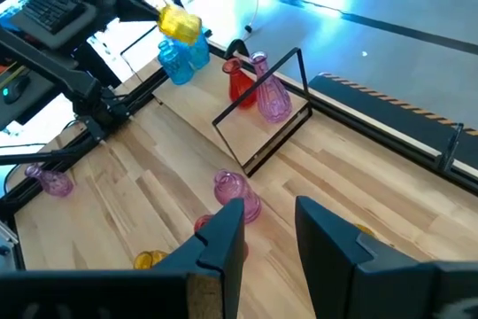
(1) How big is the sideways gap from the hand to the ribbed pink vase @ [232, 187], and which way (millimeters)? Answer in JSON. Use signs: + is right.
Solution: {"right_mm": -30}
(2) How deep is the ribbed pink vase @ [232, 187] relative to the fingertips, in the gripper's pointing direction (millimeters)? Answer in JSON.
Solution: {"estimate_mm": 333}
